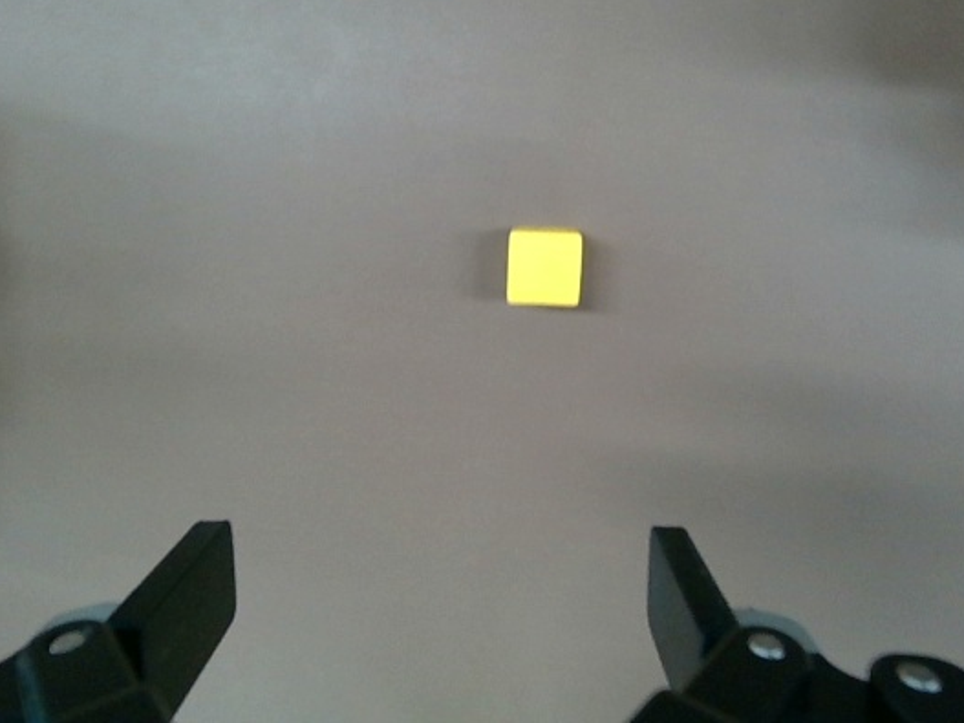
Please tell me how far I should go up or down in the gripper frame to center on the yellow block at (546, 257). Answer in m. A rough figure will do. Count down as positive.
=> -0.04
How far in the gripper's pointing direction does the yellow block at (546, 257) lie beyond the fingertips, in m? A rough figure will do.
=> 0.32
